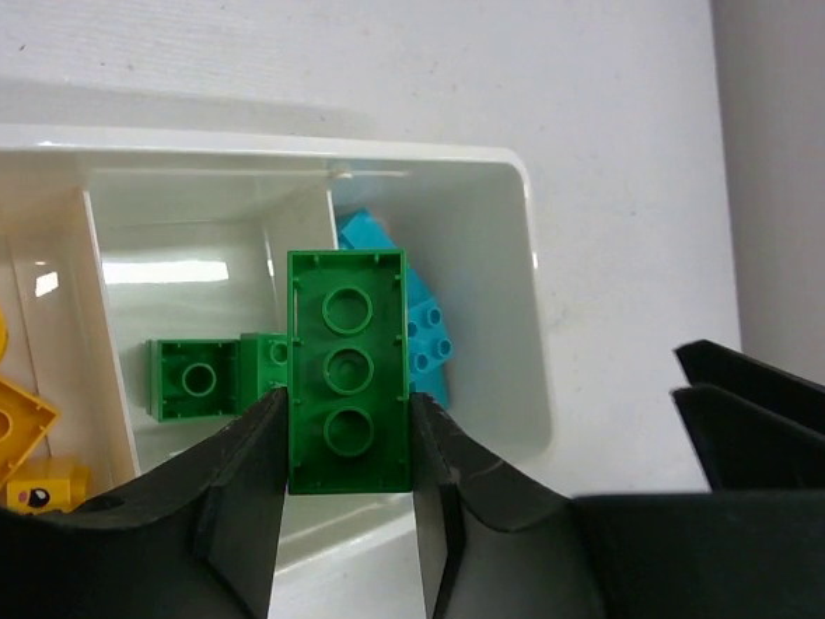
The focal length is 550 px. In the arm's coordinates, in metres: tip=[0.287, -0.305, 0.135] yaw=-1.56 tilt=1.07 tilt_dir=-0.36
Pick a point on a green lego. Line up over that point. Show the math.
Green lego: pixel (348, 376)
Spot straight below the gripper: (358, 403)
Offset right in the image ≈ -0.006 m
Offset up in the image ≈ 0.008 m
Image right, in the arm's axes = (cos(yaw), sin(yaw)) = (cos(-1.56), sin(-1.56)) = (0.011, -1.000)
Image up, in the arm's axes = (-sin(yaw), cos(yaw)) = (1.000, 0.011)
Move = offset right × image right + offset up × image up = -0.006 × (0.011, -1.000) + 0.008 × (1.000, 0.011) = (0.008, 0.006) m
Goal = tip + move = (0.287, -0.305) + (0.008, 0.006) = (0.295, -0.299) m
Length of the move = √(0.008² + 0.006²) = 0.010 m
Lined up before the move (within 0.02 m)? 0.010 < 0.02, so yes
